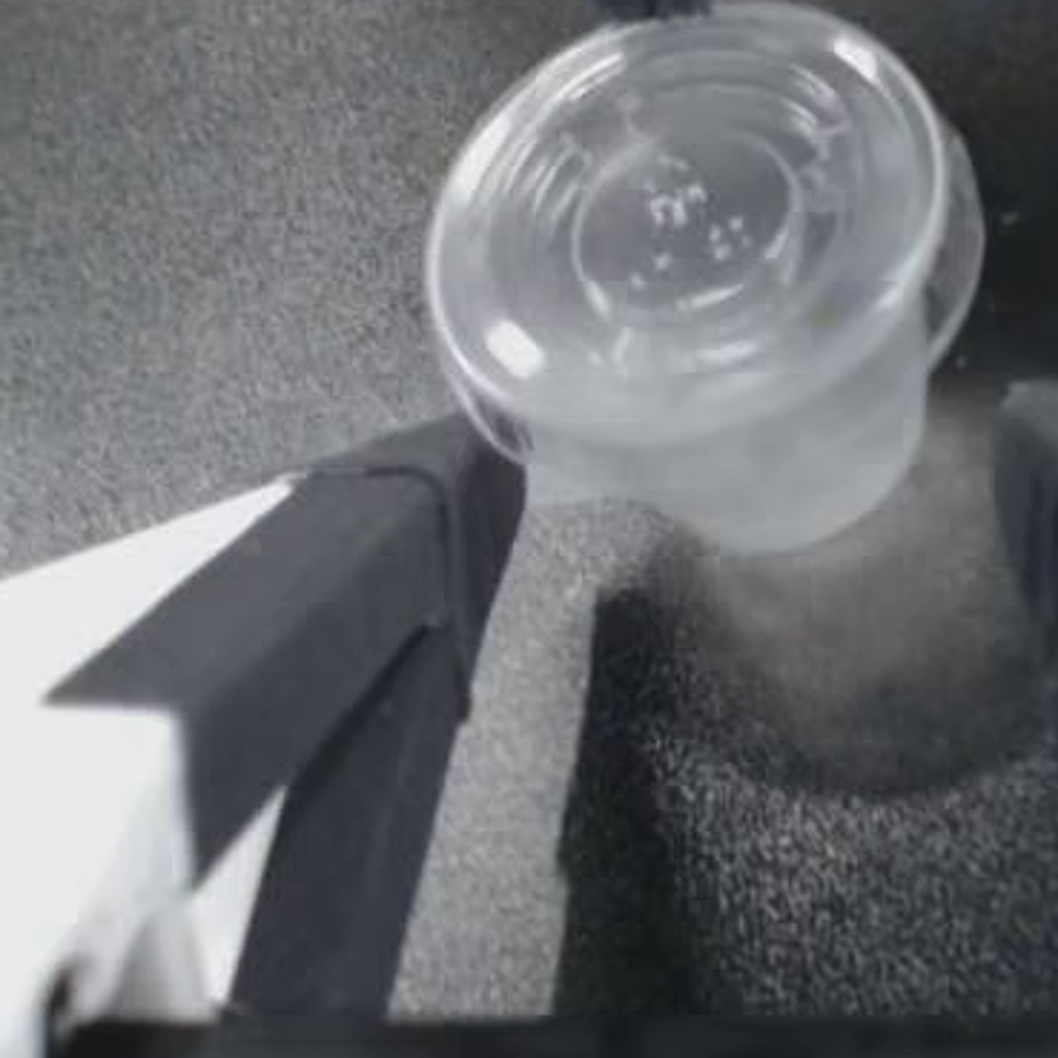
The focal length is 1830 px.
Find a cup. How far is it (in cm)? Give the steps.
Position in the image: (698, 259)
Edge pixels: (634, 500), (775, 1)
Size in the image = √((775 − 634)² + (500 − 1)²) = 519 px
Physical size ≈ 4.1 cm
Depth = focal length × physical size ÷ size in the image = 1830 × 4.1 ÷ 519 = 14.5 cm
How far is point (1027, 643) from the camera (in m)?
0.156
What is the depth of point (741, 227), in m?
0.137
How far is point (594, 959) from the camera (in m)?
0.156
